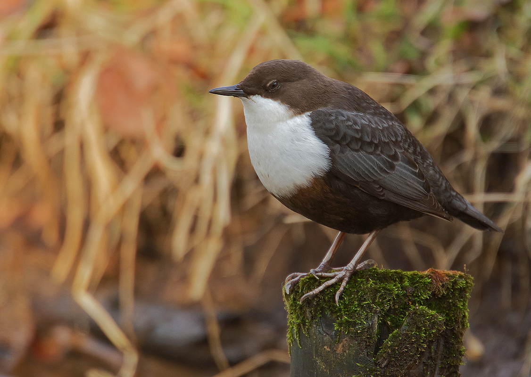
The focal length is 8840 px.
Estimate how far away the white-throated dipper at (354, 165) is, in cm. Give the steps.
Edges: (281, 58), (373, 265)
Actual size ≈ 11.0 cm
Apparent size = sqrt((373 - 281)^2 + (265 - 58)^2) = 227 px
Distance = focal length * actual size / apparent size = 8840 * 11.0 / 227 = 428.4 cm
